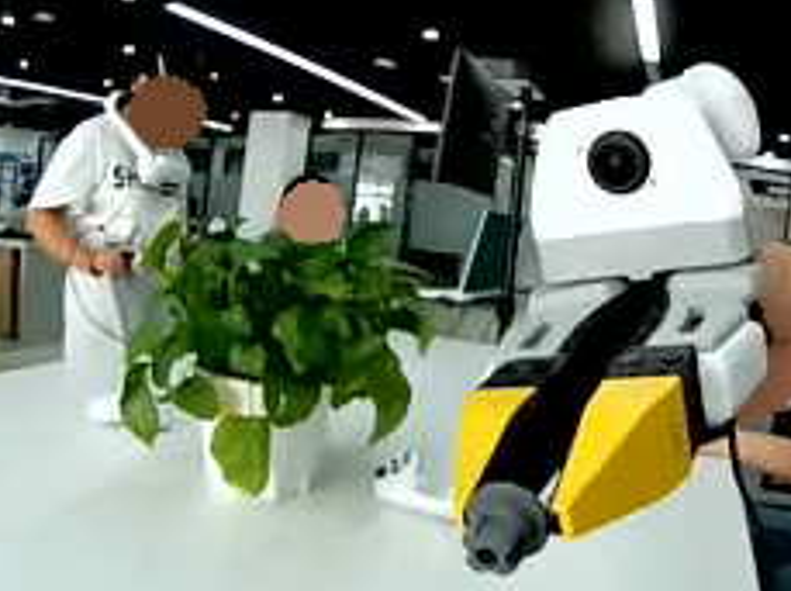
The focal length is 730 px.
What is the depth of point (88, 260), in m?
1.303
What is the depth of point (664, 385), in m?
0.178
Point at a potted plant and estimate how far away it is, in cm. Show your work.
Pixel: (267, 333)
Endpoints: (274, 496), (278, 233)
Apparent span = sqrt((278 - 274)^2 + (496 - 233)^2) = 263 px
Physical span ≈ 27.4 cm
Distance from the camera = focal length * physical span / apparent span = 730 * 27.4 / 263 = 76.1 cm
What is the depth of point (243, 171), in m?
5.537
